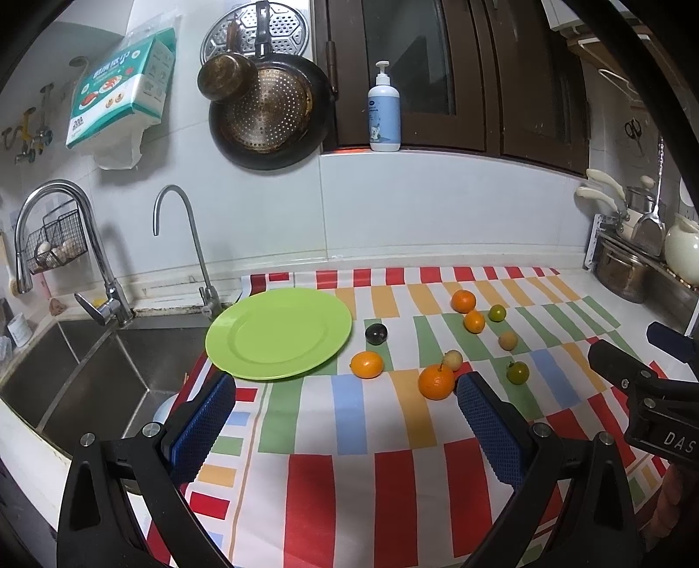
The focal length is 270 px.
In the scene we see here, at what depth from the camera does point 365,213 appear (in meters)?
0.497

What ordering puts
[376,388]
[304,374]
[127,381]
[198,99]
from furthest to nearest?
[127,381] > [198,99] > [304,374] > [376,388]

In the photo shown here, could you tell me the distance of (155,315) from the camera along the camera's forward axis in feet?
1.614

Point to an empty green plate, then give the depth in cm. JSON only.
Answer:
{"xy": [280, 334], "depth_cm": 38.9}

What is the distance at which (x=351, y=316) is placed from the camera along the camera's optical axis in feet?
1.287

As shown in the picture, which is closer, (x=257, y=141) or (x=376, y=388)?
(x=376, y=388)

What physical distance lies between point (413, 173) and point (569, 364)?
42.4cm

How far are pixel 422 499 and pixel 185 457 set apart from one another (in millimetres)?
204

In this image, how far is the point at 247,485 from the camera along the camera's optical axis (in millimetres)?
191

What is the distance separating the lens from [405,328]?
1.290 feet

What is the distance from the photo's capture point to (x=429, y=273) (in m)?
0.530

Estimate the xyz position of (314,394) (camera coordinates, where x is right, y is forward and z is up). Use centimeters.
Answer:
(-3.7, 29.2, -11.2)

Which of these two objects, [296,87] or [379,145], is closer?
[296,87]

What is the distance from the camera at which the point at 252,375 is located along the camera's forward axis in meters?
0.297

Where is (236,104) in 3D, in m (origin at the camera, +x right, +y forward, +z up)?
(-0.186, 0.339, 0.326)

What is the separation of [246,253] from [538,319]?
1.896 ft

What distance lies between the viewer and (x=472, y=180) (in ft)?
1.522

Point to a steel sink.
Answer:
(88, 372)

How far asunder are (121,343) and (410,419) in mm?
634
